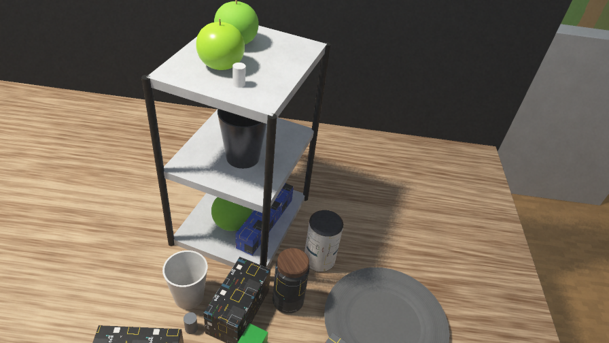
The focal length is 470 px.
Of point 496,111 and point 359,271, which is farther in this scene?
point 496,111

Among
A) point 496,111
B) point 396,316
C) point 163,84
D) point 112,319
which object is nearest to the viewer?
point 163,84

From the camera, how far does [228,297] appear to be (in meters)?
0.816

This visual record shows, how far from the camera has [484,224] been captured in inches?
43.33

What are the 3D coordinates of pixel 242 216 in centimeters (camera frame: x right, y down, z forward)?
(-12.6, 9.2, 95.3)

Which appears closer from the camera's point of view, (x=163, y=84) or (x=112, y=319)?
(x=163, y=84)

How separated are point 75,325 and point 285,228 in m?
0.434

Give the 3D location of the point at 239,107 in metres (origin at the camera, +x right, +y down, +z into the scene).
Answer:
(-0.093, -0.092, 0.676)

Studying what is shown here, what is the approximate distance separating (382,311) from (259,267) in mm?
253

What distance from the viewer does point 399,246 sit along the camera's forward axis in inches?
40.47

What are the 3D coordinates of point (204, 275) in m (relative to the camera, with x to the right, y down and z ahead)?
(-0.174, 0.181, 0.821)

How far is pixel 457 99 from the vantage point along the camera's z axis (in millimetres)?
1236

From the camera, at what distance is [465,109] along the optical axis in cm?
125.4

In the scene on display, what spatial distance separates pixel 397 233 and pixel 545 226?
5.448ft

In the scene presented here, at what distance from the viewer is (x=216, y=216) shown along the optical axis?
952mm

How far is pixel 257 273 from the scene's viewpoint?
0.857 metres

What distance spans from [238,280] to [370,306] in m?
0.262

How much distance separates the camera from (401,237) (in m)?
1.049

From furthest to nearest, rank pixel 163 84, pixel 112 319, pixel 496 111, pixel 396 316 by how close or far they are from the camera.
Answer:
pixel 496 111
pixel 396 316
pixel 112 319
pixel 163 84

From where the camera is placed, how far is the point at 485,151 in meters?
1.306

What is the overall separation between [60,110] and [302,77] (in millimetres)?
825

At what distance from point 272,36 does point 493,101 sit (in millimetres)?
679

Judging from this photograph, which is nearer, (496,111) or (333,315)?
(333,315)
